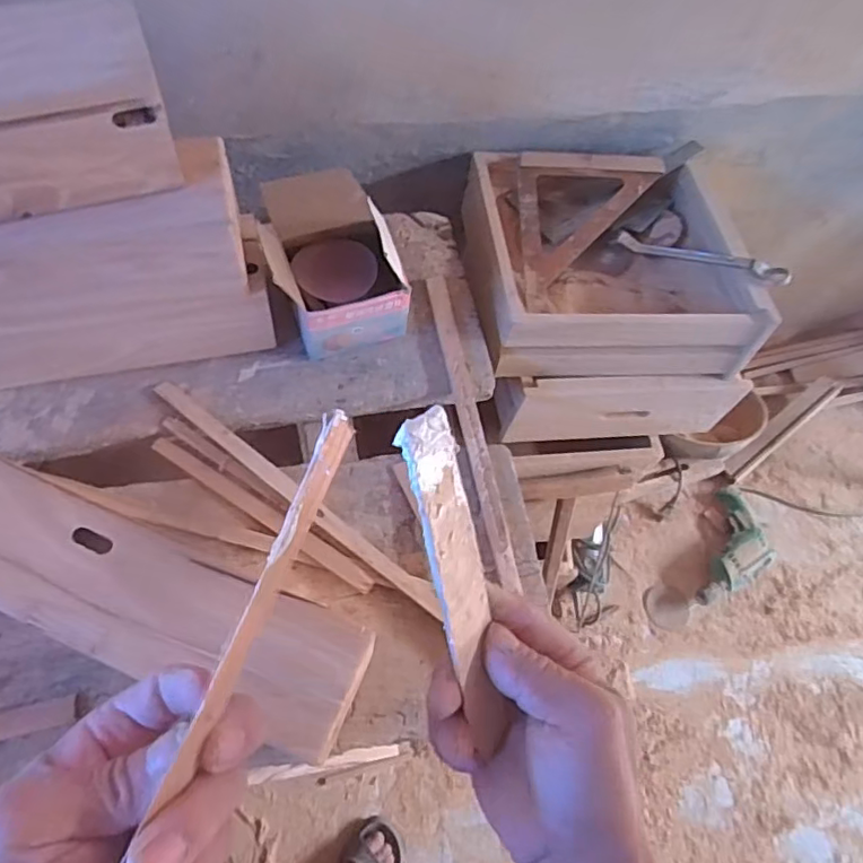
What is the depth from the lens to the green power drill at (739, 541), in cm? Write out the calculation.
Edges: (733, 485), (714, 601)
Actual size across the view ~ 26.2 cm
Size in the image = sqrt((733 - 714)**2 + (601 - 485)**2) = 118 px
Focal length ~ 660 px
Distance from the camera = focal length * actual size / size in the image = 660 * 26.2 / 118 = 146.5 cm
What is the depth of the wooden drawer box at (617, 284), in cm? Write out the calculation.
Edges: (471, 288), (770, 288)
Actual size across the view ~ 44.7 cm
Size in the image = 770 - 471 = 299 px
Distance from the camera = focal length * actual size / size in the image = 660 * 44.7 / 299 = 98.7 cm
